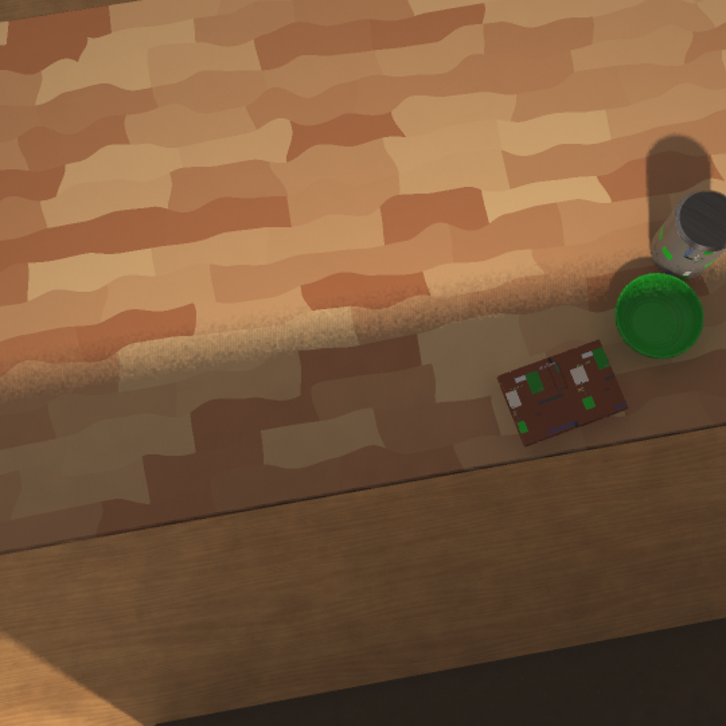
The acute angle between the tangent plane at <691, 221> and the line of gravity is 90 degrees.
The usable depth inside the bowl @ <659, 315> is 30 millimetres.
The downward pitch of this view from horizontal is 77 degrees.
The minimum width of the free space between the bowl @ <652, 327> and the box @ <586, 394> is 24 millimetres.
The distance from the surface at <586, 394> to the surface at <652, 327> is 121 millimetres.
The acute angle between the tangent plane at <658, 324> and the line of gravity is 90 degrees.
